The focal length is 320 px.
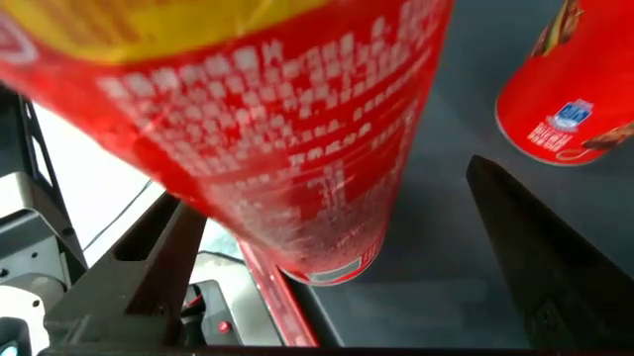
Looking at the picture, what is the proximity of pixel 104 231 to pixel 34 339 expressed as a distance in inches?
45.38

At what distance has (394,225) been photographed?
18.0 centimetres

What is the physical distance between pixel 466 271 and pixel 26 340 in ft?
1.344

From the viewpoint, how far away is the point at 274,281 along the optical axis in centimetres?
17.6

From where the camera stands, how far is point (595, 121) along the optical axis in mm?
146

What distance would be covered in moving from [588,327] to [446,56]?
197 millimetres

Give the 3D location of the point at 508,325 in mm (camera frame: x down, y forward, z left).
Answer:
(70, 155, -93)

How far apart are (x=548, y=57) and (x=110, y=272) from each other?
180 mm

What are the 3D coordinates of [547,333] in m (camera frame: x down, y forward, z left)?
(0.037, 0.078, -0.056)

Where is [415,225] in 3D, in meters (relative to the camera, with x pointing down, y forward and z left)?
(0.026, 0.178, -0.055)

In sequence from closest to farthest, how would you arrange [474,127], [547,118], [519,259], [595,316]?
[595,316]
[519,259]
[547,118]
[474,127]

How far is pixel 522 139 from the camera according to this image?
0.595 ft

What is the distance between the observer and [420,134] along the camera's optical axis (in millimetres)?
200

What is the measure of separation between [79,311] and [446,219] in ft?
0.539

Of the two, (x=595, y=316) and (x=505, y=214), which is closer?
(x=595, y=316)

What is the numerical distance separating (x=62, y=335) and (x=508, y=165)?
20.7cm

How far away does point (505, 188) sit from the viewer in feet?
0.325

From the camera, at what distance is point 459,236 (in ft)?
0.570

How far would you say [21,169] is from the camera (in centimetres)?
38.1

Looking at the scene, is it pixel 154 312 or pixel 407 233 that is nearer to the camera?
pixel 154 312

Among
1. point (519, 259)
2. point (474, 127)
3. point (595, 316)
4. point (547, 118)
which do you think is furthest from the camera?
point (474, 127)

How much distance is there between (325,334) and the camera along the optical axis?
162mm

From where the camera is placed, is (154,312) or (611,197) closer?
(154,312)
